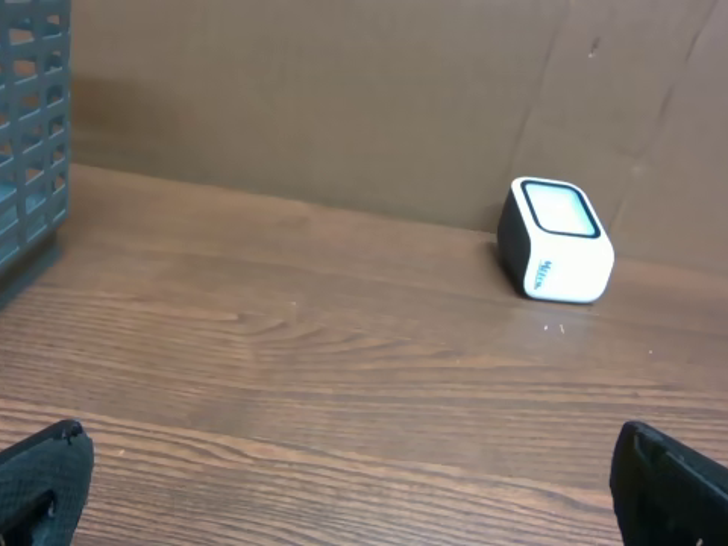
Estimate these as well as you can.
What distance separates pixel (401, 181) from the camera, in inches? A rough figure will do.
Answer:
About 24in from the camera.
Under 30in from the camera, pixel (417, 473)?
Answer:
yep
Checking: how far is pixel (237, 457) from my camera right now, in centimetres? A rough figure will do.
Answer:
It's roughly 28cm from the lens.
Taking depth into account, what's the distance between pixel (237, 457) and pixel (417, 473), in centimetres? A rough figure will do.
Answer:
Just about 11cm.
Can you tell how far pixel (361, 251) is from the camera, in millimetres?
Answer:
Somewhere near 536mm.
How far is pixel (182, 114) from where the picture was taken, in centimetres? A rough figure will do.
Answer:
Depth: 60cm.
